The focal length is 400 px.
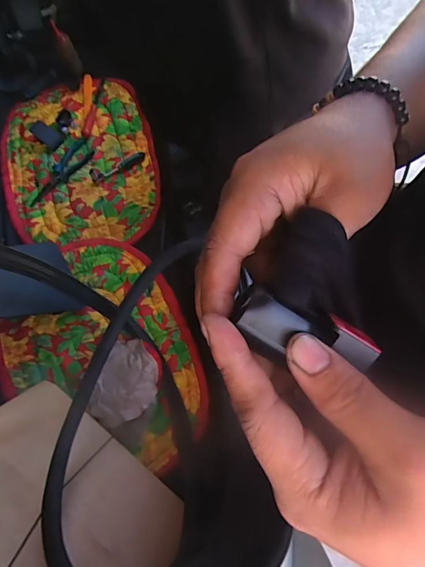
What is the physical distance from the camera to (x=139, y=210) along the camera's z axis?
2.830ft

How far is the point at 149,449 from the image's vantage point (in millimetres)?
709

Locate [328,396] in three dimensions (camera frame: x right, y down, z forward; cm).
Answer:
(4.6, 4.5, 15.7)

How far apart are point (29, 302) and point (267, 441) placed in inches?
25.93

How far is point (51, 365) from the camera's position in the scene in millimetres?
762

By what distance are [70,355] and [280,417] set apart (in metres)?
0.689

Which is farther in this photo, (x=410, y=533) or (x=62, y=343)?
(x=62, y=343)

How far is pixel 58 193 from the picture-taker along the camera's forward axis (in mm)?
893

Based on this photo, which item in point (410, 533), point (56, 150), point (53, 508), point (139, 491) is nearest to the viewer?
point (410, 533)

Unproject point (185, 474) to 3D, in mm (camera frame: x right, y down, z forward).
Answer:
(-47, 330, 684)

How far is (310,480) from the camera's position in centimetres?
15.2

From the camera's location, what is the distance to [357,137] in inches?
7.46

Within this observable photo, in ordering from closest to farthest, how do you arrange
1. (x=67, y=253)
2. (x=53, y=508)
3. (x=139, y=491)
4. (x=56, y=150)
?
(x=53, y=508) → (x=139, y=491) → (x=67, y=253) → (x=56, y=150)

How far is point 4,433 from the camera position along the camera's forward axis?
631mm

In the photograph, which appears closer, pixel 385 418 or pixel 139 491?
pixel 385 418

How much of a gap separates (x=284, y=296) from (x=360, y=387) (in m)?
0.048

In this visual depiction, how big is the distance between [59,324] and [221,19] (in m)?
0.601

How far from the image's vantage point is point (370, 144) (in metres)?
0.191

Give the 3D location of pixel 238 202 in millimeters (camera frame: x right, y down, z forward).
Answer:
(12, -37, 183)

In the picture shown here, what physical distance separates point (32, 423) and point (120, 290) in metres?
0.291

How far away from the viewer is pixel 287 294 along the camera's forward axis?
0.580ft

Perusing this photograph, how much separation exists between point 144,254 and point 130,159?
0.236m

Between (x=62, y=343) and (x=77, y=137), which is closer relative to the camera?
(x=62, y=343)
